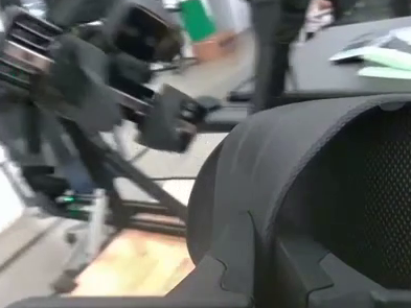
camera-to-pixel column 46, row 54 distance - 26 centimeters
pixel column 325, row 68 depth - 88 centimeters
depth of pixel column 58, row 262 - 221 centimeters
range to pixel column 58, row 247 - 237 centimeters
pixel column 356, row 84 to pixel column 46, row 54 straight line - 65 centimeters
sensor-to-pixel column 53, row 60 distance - 26 centimeters
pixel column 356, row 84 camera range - 73 centimeters
